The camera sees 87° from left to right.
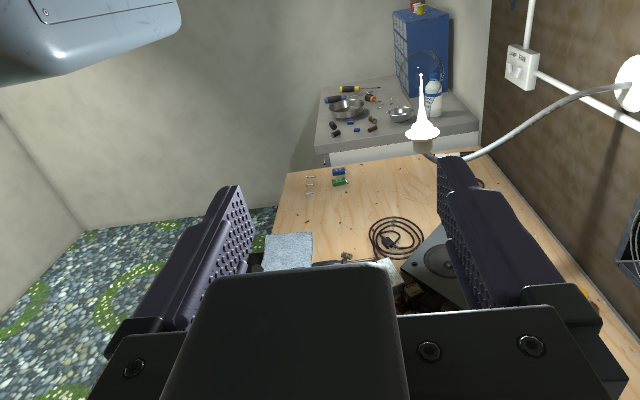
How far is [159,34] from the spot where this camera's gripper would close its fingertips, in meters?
0.35

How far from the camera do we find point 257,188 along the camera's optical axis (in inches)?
93.69

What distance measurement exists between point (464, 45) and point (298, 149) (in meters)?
1.20

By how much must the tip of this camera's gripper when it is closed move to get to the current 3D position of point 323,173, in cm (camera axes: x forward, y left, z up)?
(106.4, -0.4, 9.4)

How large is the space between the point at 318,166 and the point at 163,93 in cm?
104.1

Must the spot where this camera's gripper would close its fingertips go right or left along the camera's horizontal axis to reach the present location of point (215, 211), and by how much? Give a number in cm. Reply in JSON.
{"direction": "left", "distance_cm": 5.2}

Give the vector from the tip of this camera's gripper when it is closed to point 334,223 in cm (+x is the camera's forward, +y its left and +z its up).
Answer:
(80.8, -3.3, -6.8)

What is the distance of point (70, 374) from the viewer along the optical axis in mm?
1577

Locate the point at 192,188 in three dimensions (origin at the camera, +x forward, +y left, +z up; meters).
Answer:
(2.404, 0.903, 0.081)

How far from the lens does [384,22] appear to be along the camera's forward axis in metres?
1.77

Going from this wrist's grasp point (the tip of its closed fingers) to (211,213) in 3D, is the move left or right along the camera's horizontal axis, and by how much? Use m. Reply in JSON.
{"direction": "left", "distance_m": 0.053}

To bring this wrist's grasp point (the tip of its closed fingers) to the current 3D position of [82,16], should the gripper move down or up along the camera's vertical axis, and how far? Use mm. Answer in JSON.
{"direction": "up", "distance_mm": 143}

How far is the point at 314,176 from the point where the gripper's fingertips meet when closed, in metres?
1.05

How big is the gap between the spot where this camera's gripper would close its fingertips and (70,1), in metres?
0.27

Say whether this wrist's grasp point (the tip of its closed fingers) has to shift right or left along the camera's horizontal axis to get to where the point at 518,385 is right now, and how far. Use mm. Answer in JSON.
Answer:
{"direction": "right", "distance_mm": 24}

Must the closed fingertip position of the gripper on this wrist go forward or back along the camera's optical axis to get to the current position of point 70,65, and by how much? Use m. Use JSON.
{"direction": "forward", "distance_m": 0.099}

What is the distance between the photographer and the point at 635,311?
1.830ft

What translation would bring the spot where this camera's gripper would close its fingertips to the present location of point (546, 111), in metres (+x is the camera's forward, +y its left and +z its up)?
(0.334, -0.320, 0.127)

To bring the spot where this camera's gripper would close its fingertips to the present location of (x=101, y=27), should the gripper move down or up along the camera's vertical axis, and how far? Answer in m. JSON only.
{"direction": "up", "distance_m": 0.145}

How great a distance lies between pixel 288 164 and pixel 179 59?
0.88 meters
